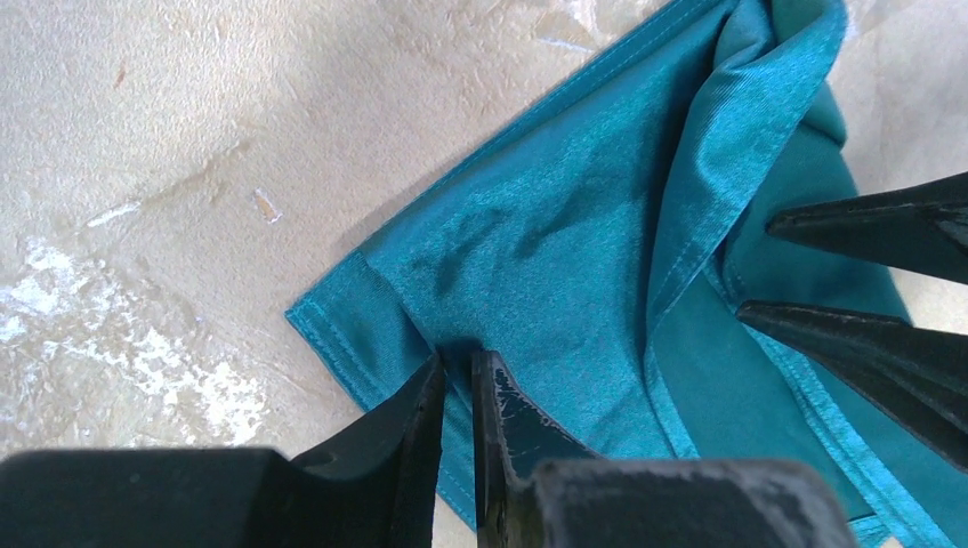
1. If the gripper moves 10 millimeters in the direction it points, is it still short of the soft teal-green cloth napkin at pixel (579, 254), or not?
yes
